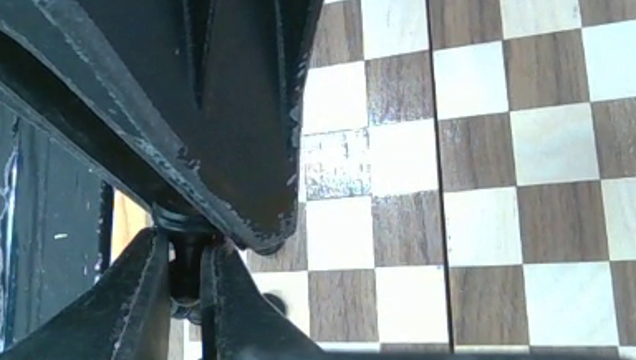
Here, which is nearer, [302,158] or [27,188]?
[302,158]

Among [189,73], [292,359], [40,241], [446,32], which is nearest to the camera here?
[292,359]

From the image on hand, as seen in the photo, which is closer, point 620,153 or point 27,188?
point 620,153

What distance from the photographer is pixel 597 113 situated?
0.291 metres

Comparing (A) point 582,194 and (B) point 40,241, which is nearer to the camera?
(A) point 582,194

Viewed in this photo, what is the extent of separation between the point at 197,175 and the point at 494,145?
0.667 feet

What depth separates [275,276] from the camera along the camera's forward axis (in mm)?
321

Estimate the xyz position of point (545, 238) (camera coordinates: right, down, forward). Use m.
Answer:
(0.086, 0.022, 0.290)

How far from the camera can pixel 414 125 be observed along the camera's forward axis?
31.2 centimetres

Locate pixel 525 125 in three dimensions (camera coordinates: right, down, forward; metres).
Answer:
(0.081, -0.022, 0.298)

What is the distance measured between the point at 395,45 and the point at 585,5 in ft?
0.250

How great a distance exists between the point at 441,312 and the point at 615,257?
0.067 metres

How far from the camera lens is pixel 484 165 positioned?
30.1cm

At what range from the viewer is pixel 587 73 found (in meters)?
0.295

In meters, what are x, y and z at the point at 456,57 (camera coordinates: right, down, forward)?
(0.057, -0.052, 0.312)

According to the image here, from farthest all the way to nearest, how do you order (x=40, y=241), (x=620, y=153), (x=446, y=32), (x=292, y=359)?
(x=40, y=241) > (x=446, y=32) > (x=620, y=153) > (x=292, y=359)

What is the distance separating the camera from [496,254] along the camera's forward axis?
0.294 m

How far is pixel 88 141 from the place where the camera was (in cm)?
12.8

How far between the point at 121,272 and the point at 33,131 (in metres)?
0.330

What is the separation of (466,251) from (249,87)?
0.624ft

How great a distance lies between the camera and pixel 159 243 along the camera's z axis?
0.136 metres

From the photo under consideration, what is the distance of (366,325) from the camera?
1.000ft

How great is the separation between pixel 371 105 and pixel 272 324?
0.763 feet
